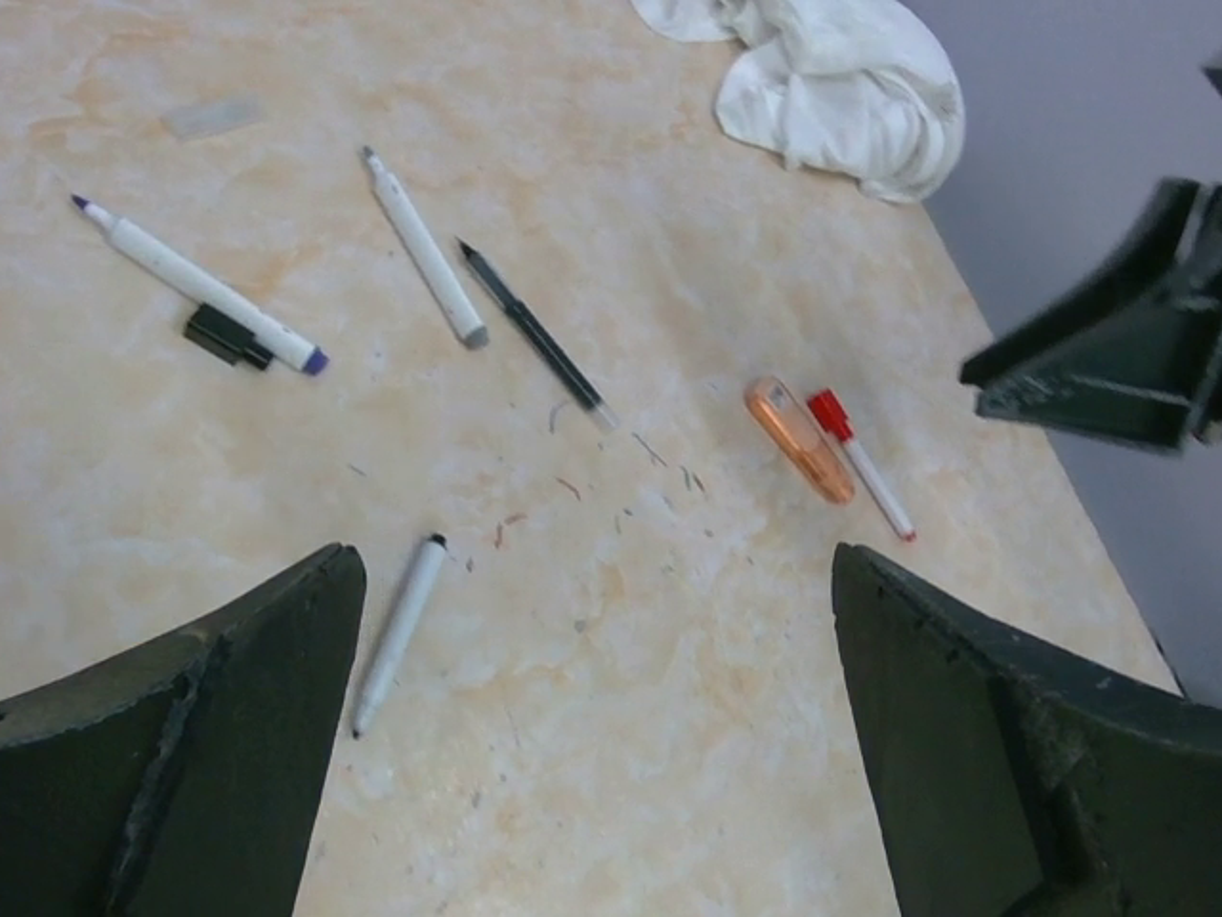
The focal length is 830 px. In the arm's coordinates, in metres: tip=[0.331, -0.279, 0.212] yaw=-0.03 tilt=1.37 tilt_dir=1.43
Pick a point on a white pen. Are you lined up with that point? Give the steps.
White pen: at (128, 239)
Spot straight below the gripper: (338, 725)
Offset right in the image ≈ -0.110 m
Offset up in the image ≈ 0.172 m
Image right, in the arm's axes = (cos(yaw), sin(yaw)) = (cos(-0.03), sin(-0.03)) = (1.000, -0.030)
Image up, in the arm's axes = (-sin(yaw), cos(yaw)) = (0.030, 1.000)
Move = offset right × image right + offset up × image up = -0.110 × (1.000, -0.030) + 0.172 × (0.030, 1.000) = (-0.105, 0.175) m
Goal = tip + move = (0.331, -0.279) + (-0.105, 0.175) = (0.226, -0.104) m
Length of the move = √((-0.105)² + 0.175²) = 0.204 m
Lined up (within 0.02 m)? 0.204 ≥ 0.02, so no
